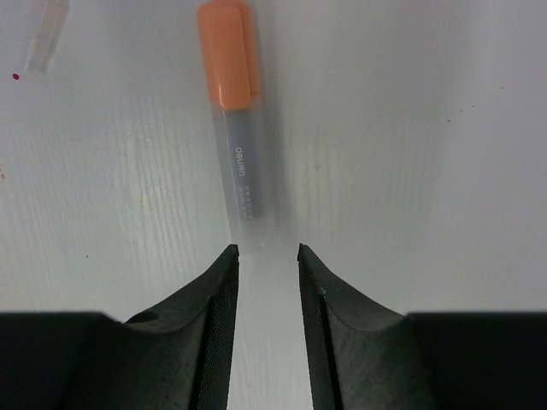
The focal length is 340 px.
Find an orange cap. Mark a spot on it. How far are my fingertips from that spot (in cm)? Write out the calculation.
Where the fingertips would meet: pixel (267, 252), depth ≈ 14.9 cm
Orange cap: pixel (225, 20), depth ≈ 14.0 cm
Forward = object depth − fingertip depth = 14.0 − 14.9 = -0.9 cm
Right of the fingertips ≈ -1.8 cm
Down from the fingertips ≈ -9.9 cm
Straight-line distance = √(forward² + right² + down²) = √((-0.9)² + (-1.8)² + (-9.9)²) = 10.1 cm
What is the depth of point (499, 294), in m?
0.207
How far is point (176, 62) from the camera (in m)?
0.158
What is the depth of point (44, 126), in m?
0.162
